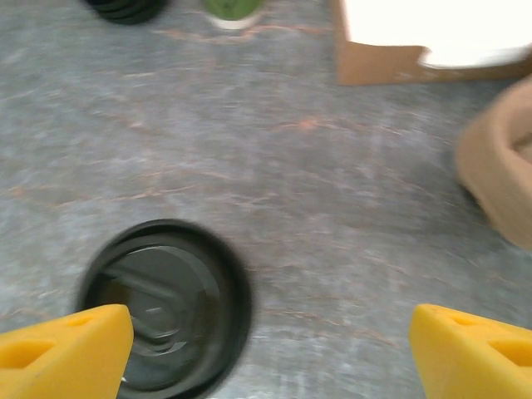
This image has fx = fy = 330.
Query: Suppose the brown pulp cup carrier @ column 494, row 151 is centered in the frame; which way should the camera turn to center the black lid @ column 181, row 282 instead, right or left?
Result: Left
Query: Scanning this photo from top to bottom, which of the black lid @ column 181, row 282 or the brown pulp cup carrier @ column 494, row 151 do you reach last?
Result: The black lid
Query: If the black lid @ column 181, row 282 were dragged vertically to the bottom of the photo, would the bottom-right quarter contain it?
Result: No
